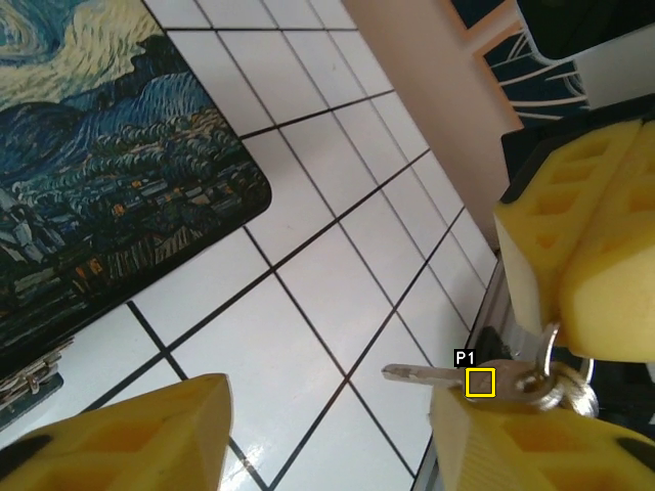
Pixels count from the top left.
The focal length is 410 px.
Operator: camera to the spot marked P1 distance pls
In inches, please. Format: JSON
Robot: {"answer_in": 3.1}
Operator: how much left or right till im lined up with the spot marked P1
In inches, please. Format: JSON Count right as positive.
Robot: {"right_in": 1.1}
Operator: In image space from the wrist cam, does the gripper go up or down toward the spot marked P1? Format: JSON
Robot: {"answer": "up"}
